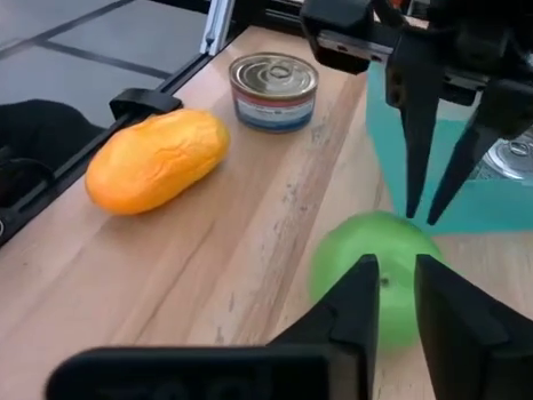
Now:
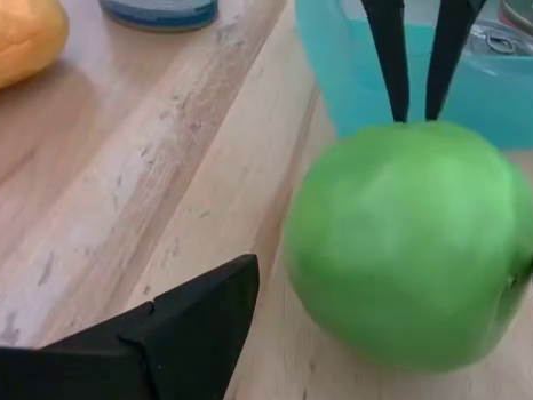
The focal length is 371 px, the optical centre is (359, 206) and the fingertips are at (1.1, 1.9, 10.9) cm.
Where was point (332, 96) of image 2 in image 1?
[393, 188]
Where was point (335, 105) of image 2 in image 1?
[397, 197]
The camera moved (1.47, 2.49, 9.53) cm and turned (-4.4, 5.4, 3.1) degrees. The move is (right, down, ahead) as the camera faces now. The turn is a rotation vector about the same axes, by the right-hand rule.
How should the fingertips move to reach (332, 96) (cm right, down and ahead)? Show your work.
Same point in image 1: (393, 188)
Lens distortion: small
With the camera's turn undone = (393, 188) rotated by (4.4, -5.4, -3.1) degrees = (356, 159)
Disparity in y = 159 - 96 = 63 px
Pixels from centre = 159 - 206 = -47 px
Depth = (focal length * move down - pixels from centre * move ahead) / disparity = (371 * 2.49 - (-47) * 9.53) / 63 = (923.79 - (-447.91)) / 63 = 1371.7 / 63 = 21.8 cm
Right of the camera = (x - centre x) * depth / focal length = (332 - 359) * 21.8 / 371 = -1.6 cm
Down from the camera = (y - centre y) * depth / focal length = (96 - 206) * 21.8 / 371 = -6.5 cm
From the fingertips = (right, down, depth) - fingertips = (-1.6, -6.5, 21.8) - (1.1, 1.9, 10.9) = (-2.7, -8.4, 10.9) cm
Between the fingers? no
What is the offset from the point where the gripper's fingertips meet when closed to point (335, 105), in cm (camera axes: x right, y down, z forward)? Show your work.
Same point in image 1: (397, 197)
Lens distortion: small
With the camera's turn undone = (397, 197) rotated by (4.4, -5.4, -3.1) degrees = (361, 167)
Disparity in y = 167 - 105 = 62 px
Pixels from centre = 167 - 206 = -39 px
Depth = (focal length * move down - pixels from centre * move ahead) / disparity = (371 * 2.49 - (-39) * 9.53) / 62 = (923.79 - (-371.67)) / 62 = 1295.46 / 62 = 20.9 cm
Right of the camera = (x - centre x) * depth / focal length = (335 - 359) * 20.9 / 371 = -1.4 cm
Down from the camera = (y - centre y) * depth / focal length = (105 - 206) * 20.9 / 371 = -5.7 cm
From the fingertips = (right, down, depth) - fingertips = (-1.4, -5.7, 20.9) - (1.1, 1.9, 10.9) = (-2.5, -7.6, 10.0) cm
Between the fingers? no
